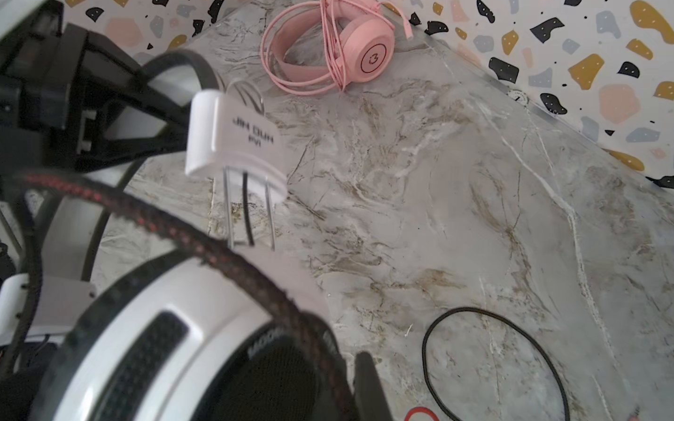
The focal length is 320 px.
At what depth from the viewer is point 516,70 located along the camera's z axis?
20.73 inches

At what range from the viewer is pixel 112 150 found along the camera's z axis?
0.648 feet

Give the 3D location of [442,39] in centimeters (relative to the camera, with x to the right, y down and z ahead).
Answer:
(20.8, -31.7, 59.6)

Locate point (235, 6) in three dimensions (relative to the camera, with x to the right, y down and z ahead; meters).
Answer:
(-0.231, -0.437, 0.705)

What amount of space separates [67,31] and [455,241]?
0.43 m

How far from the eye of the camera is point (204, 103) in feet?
0.46

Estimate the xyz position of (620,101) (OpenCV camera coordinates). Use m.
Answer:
(0.420, -0.151, 0.441)

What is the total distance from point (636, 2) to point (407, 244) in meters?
0.40

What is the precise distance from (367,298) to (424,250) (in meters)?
0.10

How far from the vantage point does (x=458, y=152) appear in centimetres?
49.3

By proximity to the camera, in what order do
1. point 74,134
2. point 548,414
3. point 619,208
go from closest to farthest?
point 74,134
point 548,414
point 619,208

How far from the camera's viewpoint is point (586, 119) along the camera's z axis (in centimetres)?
49.5

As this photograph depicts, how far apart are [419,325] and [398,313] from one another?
0.03m

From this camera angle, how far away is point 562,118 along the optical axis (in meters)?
0.52

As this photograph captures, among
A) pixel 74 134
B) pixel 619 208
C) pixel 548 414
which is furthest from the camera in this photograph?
pixel 619 208

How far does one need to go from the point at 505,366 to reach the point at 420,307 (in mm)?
116

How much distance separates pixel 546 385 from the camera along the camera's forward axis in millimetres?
378

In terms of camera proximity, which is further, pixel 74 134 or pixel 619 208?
pixel 619 208

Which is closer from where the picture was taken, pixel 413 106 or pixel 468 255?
pixel 468 255

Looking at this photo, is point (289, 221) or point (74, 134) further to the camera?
point (289, 221)

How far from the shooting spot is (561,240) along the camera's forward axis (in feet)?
1.43

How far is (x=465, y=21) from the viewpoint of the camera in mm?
536

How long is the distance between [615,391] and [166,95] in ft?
1.77
